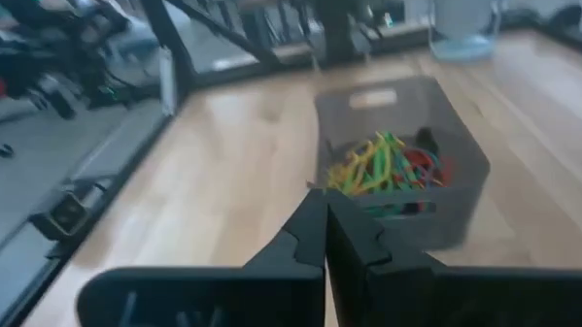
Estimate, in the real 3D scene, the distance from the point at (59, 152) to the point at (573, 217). 80.3 centimetres
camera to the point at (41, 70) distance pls 60.0 centimetres
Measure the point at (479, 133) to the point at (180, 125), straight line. 49.8 centimetres
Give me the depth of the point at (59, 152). 63.3 centimetres
